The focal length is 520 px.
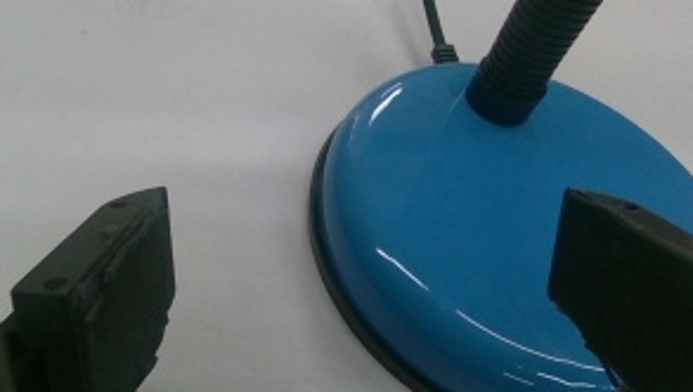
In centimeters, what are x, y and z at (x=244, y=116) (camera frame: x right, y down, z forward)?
(-3.9, -3.0, 19.4)

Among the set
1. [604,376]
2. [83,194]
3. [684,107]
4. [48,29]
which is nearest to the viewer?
[604,376]

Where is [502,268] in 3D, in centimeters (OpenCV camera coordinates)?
(4.3, 2.0, 14.4)

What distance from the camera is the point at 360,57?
0.23 m

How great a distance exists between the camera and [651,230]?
8.3 cm

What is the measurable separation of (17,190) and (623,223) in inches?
6.35

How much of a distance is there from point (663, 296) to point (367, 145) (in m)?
0.10

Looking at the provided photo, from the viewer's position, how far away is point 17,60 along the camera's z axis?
18.8cm

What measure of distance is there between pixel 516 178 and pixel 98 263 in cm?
13.3

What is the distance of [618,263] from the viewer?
3.40 inches

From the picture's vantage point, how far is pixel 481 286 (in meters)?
0.14

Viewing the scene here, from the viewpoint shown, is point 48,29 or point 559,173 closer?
point 559,173

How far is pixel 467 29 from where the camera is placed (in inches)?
10.56

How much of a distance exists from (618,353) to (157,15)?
0.22 metres

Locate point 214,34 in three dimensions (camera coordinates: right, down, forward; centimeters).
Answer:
(-5.8, -7.1, 22.3)

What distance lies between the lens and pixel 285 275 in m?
0.15

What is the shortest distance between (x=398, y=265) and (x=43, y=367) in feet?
0.31

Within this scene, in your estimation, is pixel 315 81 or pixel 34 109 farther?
pixel 315 81

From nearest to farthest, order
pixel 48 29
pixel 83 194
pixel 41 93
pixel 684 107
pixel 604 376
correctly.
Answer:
pixel 604 376 → pixel 83 194 → pixel 41 93 → pixel 48 29 → pixel 684 107

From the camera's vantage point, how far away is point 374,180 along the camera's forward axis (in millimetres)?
155

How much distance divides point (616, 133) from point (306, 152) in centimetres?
11.3

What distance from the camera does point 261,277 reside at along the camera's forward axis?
152 millimetres

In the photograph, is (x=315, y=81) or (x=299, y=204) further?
(x=315, y=81)
